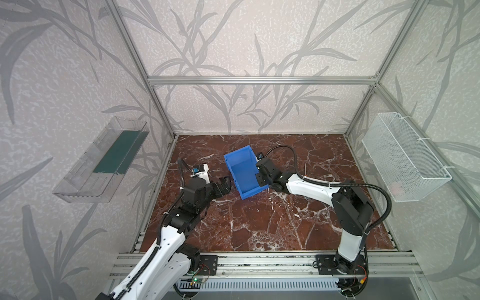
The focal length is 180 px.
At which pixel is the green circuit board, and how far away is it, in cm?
(199, 280), 71.5 cm
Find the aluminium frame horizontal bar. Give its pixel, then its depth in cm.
(359, 80), 95.6 cm
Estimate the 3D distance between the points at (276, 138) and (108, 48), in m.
0.93
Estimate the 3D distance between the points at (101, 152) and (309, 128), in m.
1.12
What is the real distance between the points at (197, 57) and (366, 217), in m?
0.94
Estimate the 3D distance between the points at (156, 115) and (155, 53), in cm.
35.5
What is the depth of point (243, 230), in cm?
84.9
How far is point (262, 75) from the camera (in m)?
0.97
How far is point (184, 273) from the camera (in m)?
0.62
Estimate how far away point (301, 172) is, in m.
1.05
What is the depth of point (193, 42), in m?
0.84
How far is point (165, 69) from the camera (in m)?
0.93
